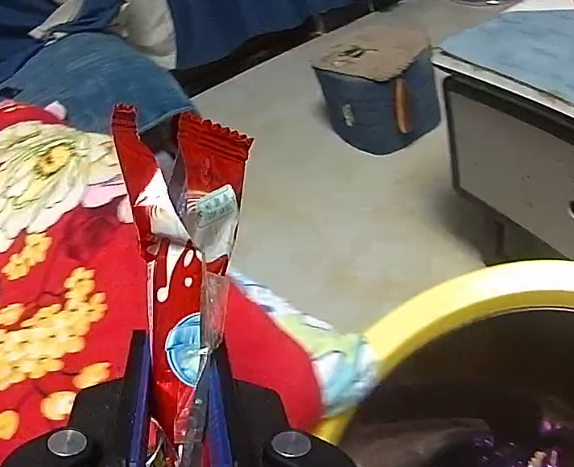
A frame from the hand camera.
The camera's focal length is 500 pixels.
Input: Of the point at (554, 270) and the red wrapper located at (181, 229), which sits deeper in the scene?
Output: The point at (554, 270).
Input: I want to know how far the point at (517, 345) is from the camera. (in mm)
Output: 289 mm.
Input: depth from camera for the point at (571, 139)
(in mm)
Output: 552 mm.
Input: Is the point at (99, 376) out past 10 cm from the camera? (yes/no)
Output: Yes.
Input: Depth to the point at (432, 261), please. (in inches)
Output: 39.2 in.
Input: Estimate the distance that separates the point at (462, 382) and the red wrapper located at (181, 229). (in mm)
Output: 263 mm.
